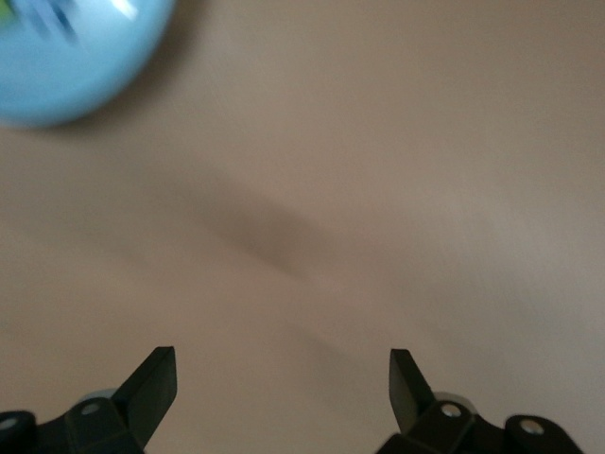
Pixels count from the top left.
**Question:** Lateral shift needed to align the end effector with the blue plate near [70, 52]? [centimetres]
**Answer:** 12.7 centimetres left

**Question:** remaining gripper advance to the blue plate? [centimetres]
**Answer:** 6.2 centimetres

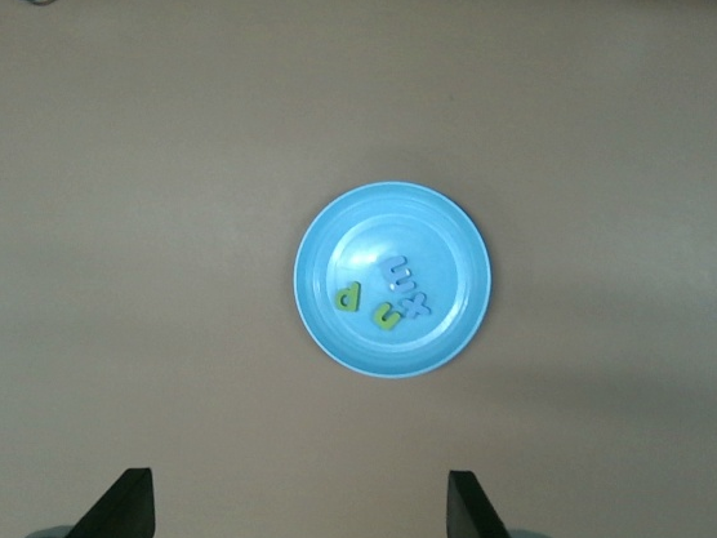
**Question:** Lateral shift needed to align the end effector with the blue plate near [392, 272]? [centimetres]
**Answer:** 7.3 centimetres right

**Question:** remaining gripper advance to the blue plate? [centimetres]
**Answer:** 36.8 centimetres

